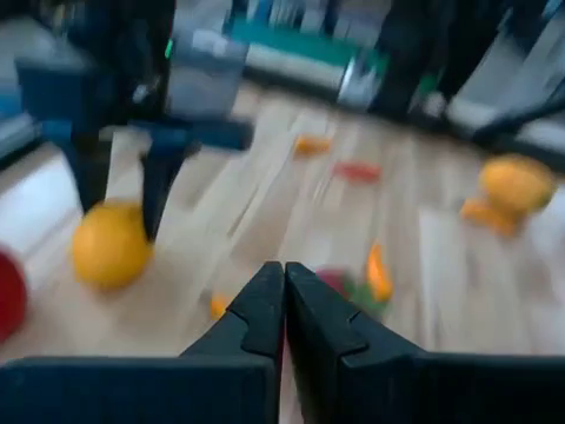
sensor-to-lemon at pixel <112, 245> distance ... 251 mm
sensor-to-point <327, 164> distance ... 484 mm
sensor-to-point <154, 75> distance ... 238 mm
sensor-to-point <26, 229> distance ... 301 mm
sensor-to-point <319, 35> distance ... 1428 mm
